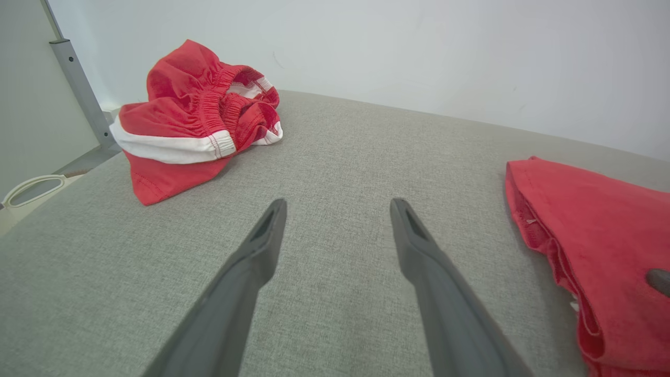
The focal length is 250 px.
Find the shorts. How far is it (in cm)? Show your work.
Location: (194, 120)
Edge pixels: (159, 60), (221, 170)
Span in pixels = sqrt((221 - 159)^2 + (170 - 60)^2) = 126 px
True span ≈ 11.7 cm
Depth = focal length * true span / span in pixels = 250 * 11.7 / 126 = 23.2 cm
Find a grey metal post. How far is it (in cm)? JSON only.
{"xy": [78, 89], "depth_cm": 63.5}
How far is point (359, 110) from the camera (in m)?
0.408
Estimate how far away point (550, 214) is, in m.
0.203
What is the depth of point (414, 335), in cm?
16.2
